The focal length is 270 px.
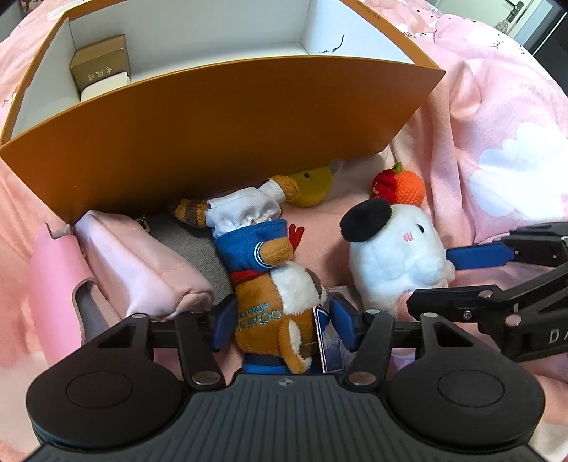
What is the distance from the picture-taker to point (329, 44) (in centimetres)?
25.4

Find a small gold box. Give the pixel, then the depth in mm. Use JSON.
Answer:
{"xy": [101, 64], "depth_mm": 166}

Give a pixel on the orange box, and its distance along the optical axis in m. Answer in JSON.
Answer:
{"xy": [248, 117], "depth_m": 0.132}

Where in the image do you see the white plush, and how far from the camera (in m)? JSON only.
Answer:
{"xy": [394, 256], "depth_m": 0.157}

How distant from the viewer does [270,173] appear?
200 millimetres

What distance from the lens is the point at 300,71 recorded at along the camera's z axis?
112mm

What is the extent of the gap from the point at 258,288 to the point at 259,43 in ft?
1.037

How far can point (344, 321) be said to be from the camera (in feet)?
0.373

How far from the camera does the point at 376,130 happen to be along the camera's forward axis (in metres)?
0.201

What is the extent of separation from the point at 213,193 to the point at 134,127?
9.3 cm

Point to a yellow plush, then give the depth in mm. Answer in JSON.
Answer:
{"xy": [312, 183], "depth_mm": 230}

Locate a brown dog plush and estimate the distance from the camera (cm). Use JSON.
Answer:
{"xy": [273, 305], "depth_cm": 13.1}

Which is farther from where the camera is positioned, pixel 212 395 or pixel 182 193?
pixel 182 193

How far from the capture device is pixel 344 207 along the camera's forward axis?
0.235 metres

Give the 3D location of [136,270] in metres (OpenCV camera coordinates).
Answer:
(-0.070, 0.015, 0.111)

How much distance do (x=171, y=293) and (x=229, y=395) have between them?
0.068 metres

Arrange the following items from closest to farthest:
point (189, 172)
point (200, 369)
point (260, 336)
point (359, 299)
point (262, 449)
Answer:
point (262, 449) < point (200, 369) < point (260, 336) < point (189, 172) < point (359, 299)

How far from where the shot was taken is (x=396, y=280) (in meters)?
0.156

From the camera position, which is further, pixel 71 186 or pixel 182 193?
pixel 182 193

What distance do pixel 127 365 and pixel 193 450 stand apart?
0.112 ft

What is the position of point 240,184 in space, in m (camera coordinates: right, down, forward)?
(-0.034, -0.040, 0.196)

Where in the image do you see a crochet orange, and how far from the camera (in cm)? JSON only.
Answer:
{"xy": [408, 187], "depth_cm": 22.1}

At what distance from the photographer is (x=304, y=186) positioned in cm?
22.6
